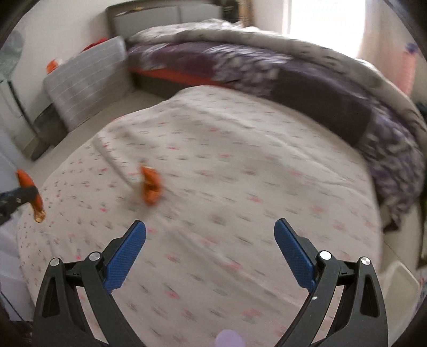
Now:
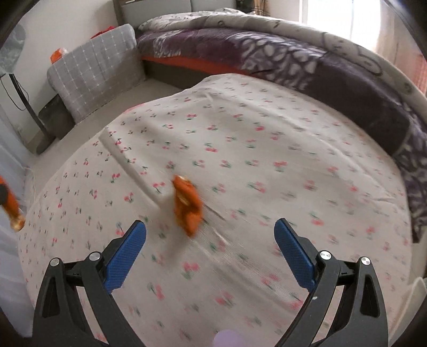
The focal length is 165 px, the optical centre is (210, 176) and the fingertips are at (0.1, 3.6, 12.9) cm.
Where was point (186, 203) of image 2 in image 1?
[150, 184]
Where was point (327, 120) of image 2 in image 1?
[278, 119]
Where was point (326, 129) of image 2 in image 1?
[276, 126]
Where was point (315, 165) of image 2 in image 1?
[257, 155]
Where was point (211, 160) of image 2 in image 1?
[172, 155]
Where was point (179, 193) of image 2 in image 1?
[146, 178]
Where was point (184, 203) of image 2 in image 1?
[148, 184]
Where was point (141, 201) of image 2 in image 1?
[121, 187]
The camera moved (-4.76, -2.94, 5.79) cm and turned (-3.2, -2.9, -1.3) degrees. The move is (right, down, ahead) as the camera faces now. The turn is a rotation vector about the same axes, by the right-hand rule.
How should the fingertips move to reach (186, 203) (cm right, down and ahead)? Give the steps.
Match in image 1: (150, 184)
Lens distortion: small
Without the rotation = (150, 184) rotated by (3.2, 2.9, 1.3) degrees = (159, 173)
Shift in y = 173 - 203 = -30 px
Pixels from centre = 173 - 176 = -3 px
Depth = (focal length * move down - pixels from centre * move ahead) / shift = (165 * (-2.94) - (-3) * 5.79) / (-30) = (-485.1 - (-17.37)) / (-30) = -467.73 / (-30) = 15.6 cm
Right of the camera = (x - centre x) * depth / focal length = (186 - 210) * 15.6 / 165 = -2.3 cm
Down from the camera = (y - centre y) * depth / focal length = (203 - 176) * 15.6 / 165 = 2.6 cm
Offset = (right, down, depth) - fingertips = (-2.3, 2.6, 15.6) - (0.1, 3.6, 12.9) = (-2.4, -1.0, 2.7) cm
Between the fingers? no
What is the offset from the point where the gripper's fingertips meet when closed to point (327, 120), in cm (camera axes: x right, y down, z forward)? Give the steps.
Match in image 1: (278, 119)
Lens distortion: too large to triangulate
Estimated depth: about 21.9 cm
Right of the camera: about 20.1 cm
Down from the camera: about -9.8 cm
Offset = (right, down, depth) - fingertips = (20.1, -9.8, 21.9) - (0.1, 3.6, 12.9) = (20.0, -13.4, 9.0) cm
Between the fingers? no
